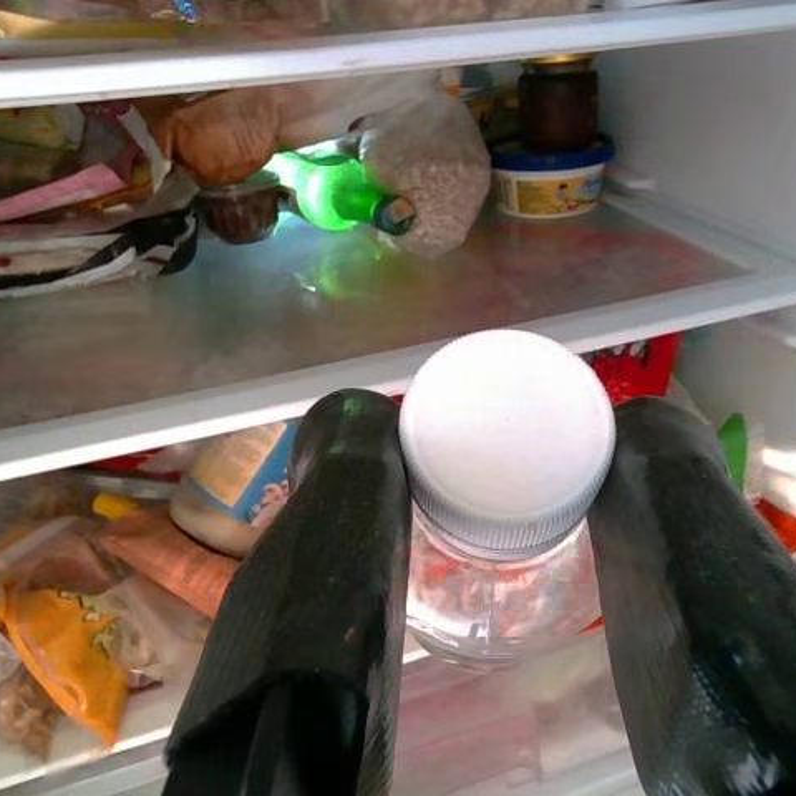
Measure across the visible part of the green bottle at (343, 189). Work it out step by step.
True size ~ 6.3 cm
Endpoints: (315, 224), (362, 166)
Apparent size = sqrt((362 - 315)**2 + (224 - 166)**2) = 75 px
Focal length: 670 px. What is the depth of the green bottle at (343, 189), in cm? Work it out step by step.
Distance = focal length * true size / apparent size = 670 * 6.3 / 75 = 56.3 cm
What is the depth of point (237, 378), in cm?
35.1
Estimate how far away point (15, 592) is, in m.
0.387
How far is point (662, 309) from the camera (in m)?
0.396
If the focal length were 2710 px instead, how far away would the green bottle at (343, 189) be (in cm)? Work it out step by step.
Distance = focal length * true size / apparent size = 2710 * 6.3 / 75 = 227.6 cm
